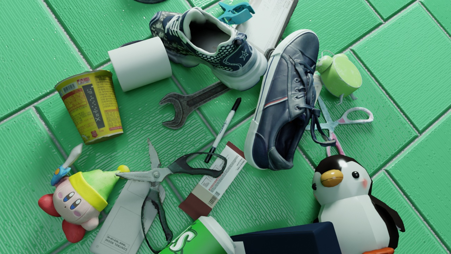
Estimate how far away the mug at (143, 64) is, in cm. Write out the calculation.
Edge pixels: (115, 72), (167, 54)
True size ≈ 10.6 cm
Size in the image = √((167 − 115)² + (72 − 54)²) = 55 px
Focal length ≈ 320 px
Distance from the camera = focal length × true size ÷ size in the image = 320 × 10.6 ÷ 55 = 61.7 cm
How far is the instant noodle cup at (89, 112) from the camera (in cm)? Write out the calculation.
Edge pixels: (81, 73), (101, 141)
True size ≈ 12.6 cm
Size in the image = √((101 − 81)² + (141 − 73)²) = 71 px
Distance from the camera = focal length × true size ÷ size in the image = 320 × 12.6 ÷ 71 = 56.8 cm
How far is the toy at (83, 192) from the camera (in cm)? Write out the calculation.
Edge pixels: (120, 165), (75, 242)
True size ≈ 15.4 cm
Size in the image = √((120 − 75)² + (242 − 165)²) = 89 px
Distance from the camera = focal length × true size ÷ size in the image = 320 × 15.4 ÷ 89 = 55.4 cm
